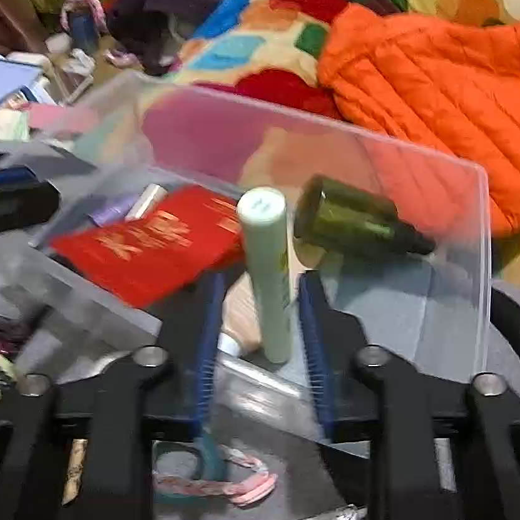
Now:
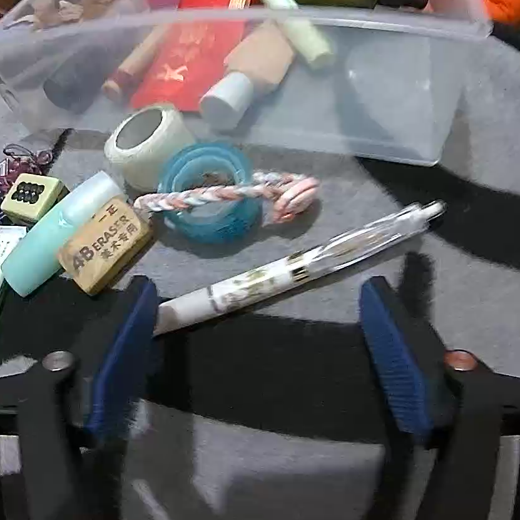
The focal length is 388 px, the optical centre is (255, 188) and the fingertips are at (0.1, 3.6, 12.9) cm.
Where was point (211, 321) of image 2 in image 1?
out of view
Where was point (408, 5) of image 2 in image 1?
[415, 252]
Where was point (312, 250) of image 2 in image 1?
out of view
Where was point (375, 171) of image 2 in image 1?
[329, 462]
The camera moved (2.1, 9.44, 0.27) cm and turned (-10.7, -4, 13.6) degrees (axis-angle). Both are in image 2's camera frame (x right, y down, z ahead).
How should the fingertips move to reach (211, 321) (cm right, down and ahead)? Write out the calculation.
In image 1: out of view, so can't triangulate
Estimated depth ~ 13.5 cm
Right of the camera ~ -1.6 cm
Down from the camera ~ 4.9 cm
Offset = (right, down, depth) - fingertips = (-1.6, 4.9, 13.5) - (0.1, 3.6, 12.9) = (-1.7, 1.3, 0.6) cm
Between the fingers? maybe
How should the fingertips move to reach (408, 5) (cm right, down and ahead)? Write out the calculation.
In image 1: (415, 252)
Lens distortion: too large to triangulate
Estimated depth ~ 22.3 cm
Right of the camera ~ 10.2 cm
Down from the camera ~ -12.2 cm
Offset = (right, down, depth) - fingertips = (10.2, -12.2, 22.3) - (0.1, 3.6, 12.9) = (10.1, -15.8, 9.4) cm
Between the fingers? no
